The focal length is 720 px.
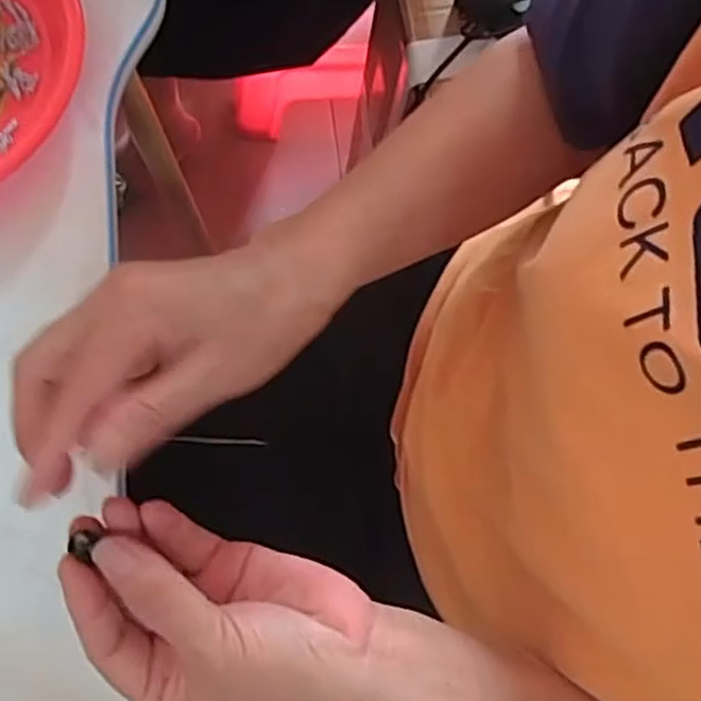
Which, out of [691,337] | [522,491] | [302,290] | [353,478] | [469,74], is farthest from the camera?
[353,478]

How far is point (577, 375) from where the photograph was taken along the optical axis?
0.28m

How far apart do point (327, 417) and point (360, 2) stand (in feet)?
1.92

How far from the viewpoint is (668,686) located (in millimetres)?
250

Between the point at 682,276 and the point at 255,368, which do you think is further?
the point at 255,368

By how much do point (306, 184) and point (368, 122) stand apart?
38.5cm

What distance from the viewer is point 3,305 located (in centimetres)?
42.0

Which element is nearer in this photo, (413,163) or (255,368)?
(255,368)

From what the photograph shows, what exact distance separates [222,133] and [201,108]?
0.06 metres

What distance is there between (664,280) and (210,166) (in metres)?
1.04

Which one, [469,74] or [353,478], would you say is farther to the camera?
[353,478]

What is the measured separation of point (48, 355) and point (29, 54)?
0.30 m

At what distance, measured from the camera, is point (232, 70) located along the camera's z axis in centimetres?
90.5

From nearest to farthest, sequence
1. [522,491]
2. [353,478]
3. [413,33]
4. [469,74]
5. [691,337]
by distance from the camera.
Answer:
[691,337], [522,491], [469,74], [353,478], [413,33]

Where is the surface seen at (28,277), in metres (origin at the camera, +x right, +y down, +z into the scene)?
(-0.202, -0.046, 0.430)

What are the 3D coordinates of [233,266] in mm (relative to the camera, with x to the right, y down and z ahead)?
(-46, -33, 277)

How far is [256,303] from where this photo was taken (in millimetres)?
271

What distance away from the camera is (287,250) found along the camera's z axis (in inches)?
11.73

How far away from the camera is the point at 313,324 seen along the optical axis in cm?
29.2

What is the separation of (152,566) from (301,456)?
0.987ft

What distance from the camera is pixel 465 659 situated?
0.968 ft

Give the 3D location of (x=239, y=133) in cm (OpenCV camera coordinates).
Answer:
(-18.4, -35.5, 117.0)

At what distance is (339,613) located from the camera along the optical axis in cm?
28.1
